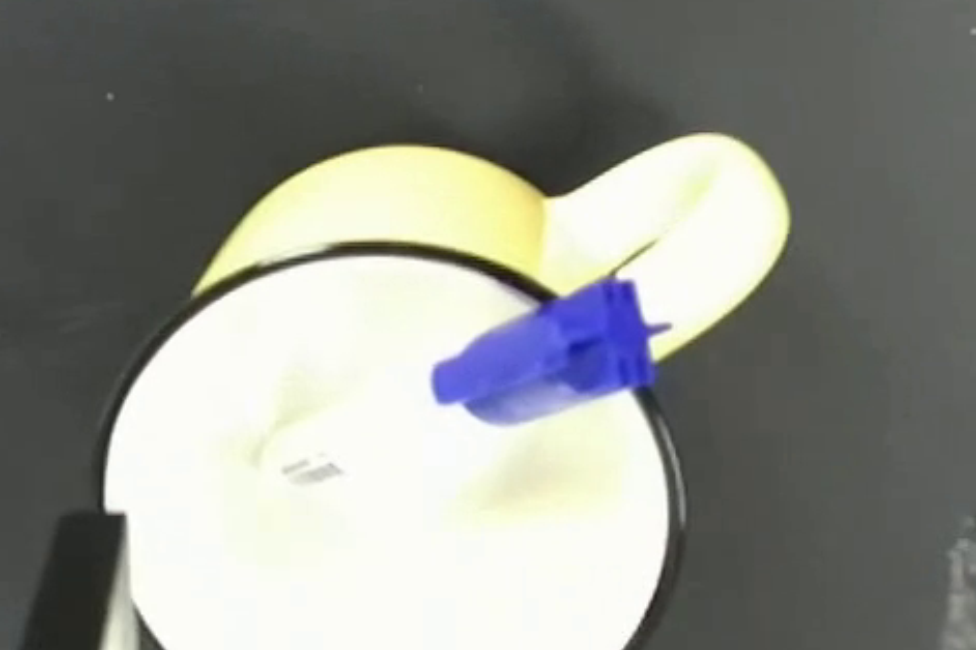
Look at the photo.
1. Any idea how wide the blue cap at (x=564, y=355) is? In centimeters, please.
1.4 cm.
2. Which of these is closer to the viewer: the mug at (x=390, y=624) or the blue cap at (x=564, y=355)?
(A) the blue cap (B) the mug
(A) the blue cap
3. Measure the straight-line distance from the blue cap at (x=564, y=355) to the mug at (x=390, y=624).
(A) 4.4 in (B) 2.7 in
(B) 2.7 in
